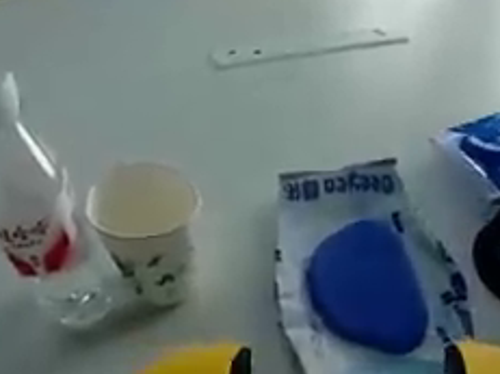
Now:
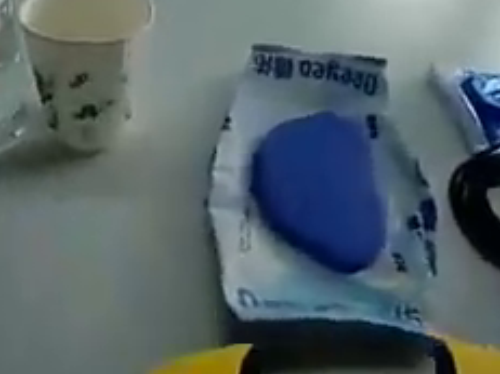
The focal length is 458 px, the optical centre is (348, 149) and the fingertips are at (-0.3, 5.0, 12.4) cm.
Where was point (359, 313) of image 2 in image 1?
out of view
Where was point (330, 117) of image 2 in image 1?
[360, 224]
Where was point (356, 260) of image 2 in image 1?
[408, 342]
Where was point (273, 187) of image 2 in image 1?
[329, 298]
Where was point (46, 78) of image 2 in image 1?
[125, 262]
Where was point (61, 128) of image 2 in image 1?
[146, 293]
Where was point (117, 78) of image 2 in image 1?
[185, 249]
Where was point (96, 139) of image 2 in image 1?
[177, 294]
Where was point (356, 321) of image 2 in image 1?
out of view
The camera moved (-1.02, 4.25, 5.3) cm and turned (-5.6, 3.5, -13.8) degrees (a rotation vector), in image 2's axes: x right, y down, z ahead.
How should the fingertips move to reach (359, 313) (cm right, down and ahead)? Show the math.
Match in image 1: out of view, so can't triangulate
Depth ≈ 18.8 cm
Right of the camera ≈ 0.5 cm
Down from the camera ≈ 7.1 cm
Offset = (right, down, depth) - fingertips = (0.5, 7.1, 18.8) - (-0.3, 5.0, 12.4) = (0.8, 2.1, 6.4) cm
If I closed now, would that point be between the fingertips? no
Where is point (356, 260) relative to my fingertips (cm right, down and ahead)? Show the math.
Match in image 1: (408, 342)
Lens distortion: too large to triangulate
Depth ≈ 22.4 cm
Right of the camera ≈ 0.4 cm
Down from the camera ≈ 5.6 cm
Offset = (right, down, depth) - fingertips = (0.4, 5.6, 22.4) - (-0.3, 5.0, 12.4) = (0.7, 0.6, 10.0) cm
If I closed now, would that point be between the fingertips? no
